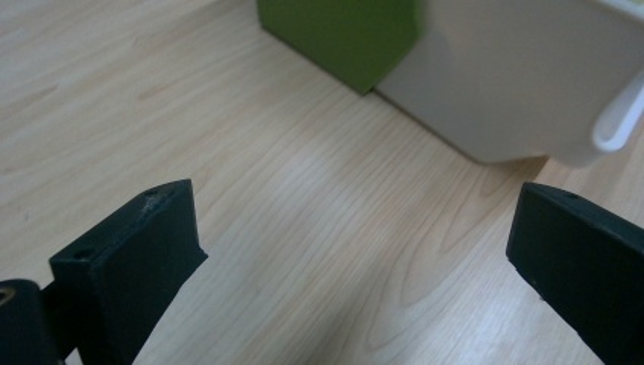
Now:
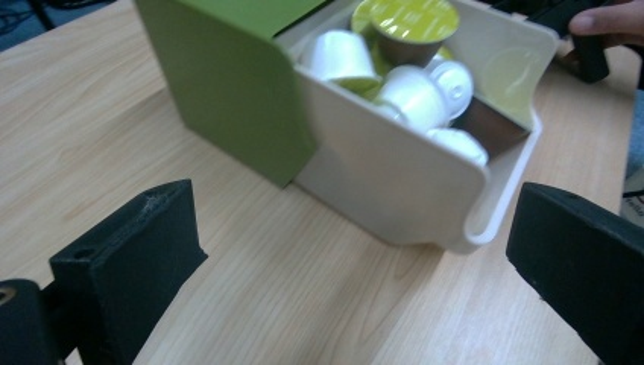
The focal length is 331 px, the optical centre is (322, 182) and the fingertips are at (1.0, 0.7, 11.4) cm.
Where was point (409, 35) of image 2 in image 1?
out of view
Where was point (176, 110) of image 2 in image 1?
[255, 9]
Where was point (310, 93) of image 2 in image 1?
out of view
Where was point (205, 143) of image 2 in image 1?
[281, 45]
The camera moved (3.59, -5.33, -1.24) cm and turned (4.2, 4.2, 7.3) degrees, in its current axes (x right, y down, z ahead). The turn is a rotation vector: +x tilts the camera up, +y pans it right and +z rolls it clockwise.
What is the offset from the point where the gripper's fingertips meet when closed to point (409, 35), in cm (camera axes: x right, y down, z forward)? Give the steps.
Match in image 1: out of view, so can't triangulate
Depth ≈ 19.1 cm
Right of the camera = (x - centre x) × depth / focal length = (409 - 322) × 19.1 / 331 = 5.0 cm
Down from the camera = (y - centre y) × depth / focal length = (35 - 182) × 19.1 / 331 = -8.5 cm
From the fingertips = (right, down, depth) - fingertips = (5.0, -8.5, 19.1) - (1.0, 0.7, 11.4) = (4.0, -9.2, 7.7) cm
Between the fingers? no
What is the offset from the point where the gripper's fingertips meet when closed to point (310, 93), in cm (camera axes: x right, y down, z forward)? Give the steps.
Match in image 1: out of view, so can't triangulate
Depth ≈ 17.5 cm
Right of the camera = (x - centre x) × depth / focal length = (310 - 322) × 17.5 / 331 = -0.6 cm
Down from the camera = (y - centre y) × depth / focal length = (93 - 182) × 17.5 / 331 = -4.7 cm
From the fingertips = (right, down, depth) - fingertips = (-0.6, -4.7, 17.5) - (1.0, 0.7, 11.4) = (-1.6, -5.4, 6.1) cm
Between the fingers? no
